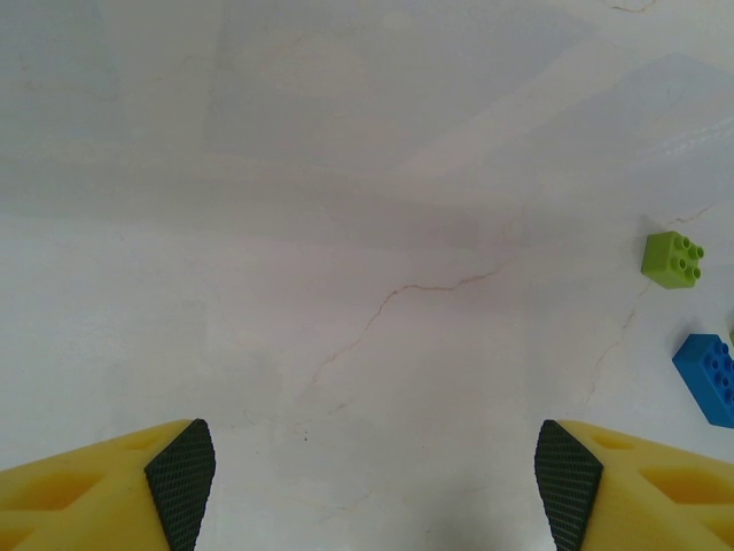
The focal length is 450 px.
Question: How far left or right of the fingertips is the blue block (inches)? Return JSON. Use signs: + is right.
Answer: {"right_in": 9.3}

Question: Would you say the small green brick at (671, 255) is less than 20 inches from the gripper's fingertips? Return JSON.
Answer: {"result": true}

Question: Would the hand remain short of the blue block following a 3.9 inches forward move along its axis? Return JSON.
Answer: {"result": true}

